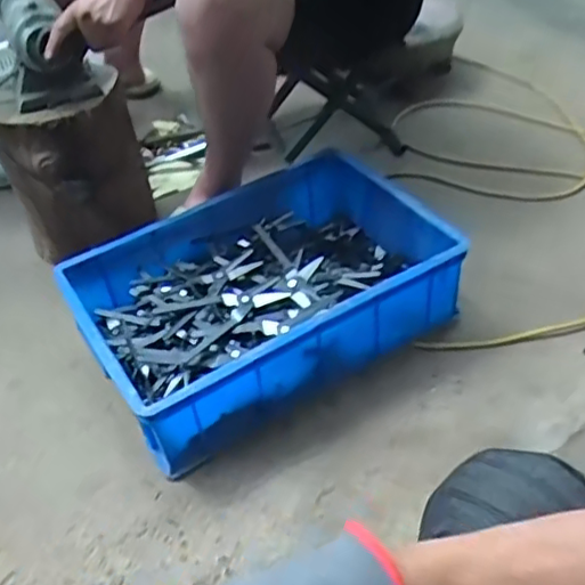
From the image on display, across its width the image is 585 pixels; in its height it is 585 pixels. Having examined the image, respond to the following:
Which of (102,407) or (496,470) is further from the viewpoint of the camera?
(102,407)

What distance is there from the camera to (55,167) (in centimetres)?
107.4

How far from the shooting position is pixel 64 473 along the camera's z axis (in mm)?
925

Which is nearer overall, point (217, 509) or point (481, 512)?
point (481, 512)

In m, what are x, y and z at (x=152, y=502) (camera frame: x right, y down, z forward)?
(-0.181, 0.271, 0.895)

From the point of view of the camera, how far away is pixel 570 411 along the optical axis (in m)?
0.941

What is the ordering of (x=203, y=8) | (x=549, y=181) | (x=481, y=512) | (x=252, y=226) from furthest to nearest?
(x=549, y=181), (x=252, y=226), (x=203, y=8), (x=481, y=512)

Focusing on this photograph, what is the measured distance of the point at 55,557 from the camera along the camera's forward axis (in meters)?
0.863

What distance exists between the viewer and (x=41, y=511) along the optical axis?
89.6cm

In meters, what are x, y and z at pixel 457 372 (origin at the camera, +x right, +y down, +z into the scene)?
(0.237, 0.114, 1.005)

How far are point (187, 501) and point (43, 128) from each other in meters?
0.585

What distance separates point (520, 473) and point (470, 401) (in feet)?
2.011

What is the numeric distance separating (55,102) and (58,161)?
89 millimetres

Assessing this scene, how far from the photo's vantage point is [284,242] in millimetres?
1106

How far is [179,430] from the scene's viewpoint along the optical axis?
875 millimetres

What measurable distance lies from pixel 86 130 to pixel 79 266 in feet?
0.683

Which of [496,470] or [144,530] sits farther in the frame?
[144,530]

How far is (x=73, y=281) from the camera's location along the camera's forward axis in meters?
1.046

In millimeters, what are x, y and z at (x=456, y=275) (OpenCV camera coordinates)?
(243, -25, 1042)

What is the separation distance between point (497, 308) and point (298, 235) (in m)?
0.342

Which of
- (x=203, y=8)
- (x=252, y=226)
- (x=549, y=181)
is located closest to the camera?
(x=203, y=8)

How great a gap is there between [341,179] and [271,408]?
413 millimetres

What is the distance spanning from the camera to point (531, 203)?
1261 mm
